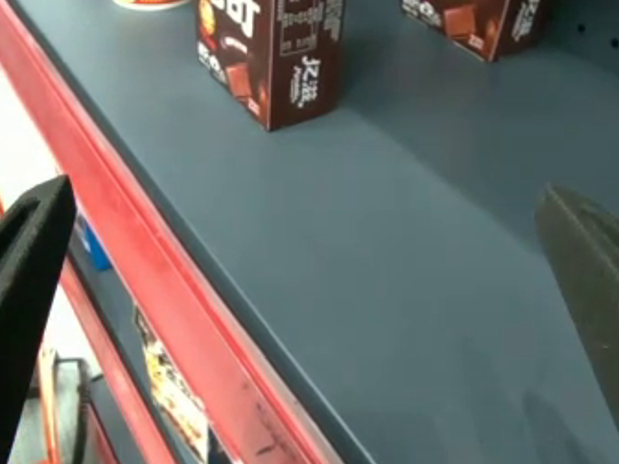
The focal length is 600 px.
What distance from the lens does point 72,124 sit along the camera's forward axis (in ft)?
1.119

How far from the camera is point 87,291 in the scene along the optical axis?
2.235 feet

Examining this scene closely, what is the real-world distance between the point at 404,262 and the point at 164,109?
0.568 feet

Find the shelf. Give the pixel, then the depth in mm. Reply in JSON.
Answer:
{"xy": [417, 255], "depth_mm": 285}

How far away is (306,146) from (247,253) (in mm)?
85

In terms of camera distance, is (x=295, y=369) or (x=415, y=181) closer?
(x=295, y=369)

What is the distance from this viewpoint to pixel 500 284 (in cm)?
27.5

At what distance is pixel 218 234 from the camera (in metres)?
0.287

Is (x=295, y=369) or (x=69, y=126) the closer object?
(x=295, y=369)

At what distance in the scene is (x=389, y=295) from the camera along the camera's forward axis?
0.268 meters

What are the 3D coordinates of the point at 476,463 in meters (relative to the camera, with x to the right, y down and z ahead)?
(0.058, 0.081, 0.219)

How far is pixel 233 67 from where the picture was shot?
13.94 inches

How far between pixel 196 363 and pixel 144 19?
0.281m

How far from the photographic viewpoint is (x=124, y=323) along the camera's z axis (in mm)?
647

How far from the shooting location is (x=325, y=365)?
9.53 inches

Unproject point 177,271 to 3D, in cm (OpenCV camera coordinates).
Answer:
(-5.8, 1.7, 26.4)

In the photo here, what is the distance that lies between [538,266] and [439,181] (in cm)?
6.8

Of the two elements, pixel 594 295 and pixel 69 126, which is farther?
pixel 69 126
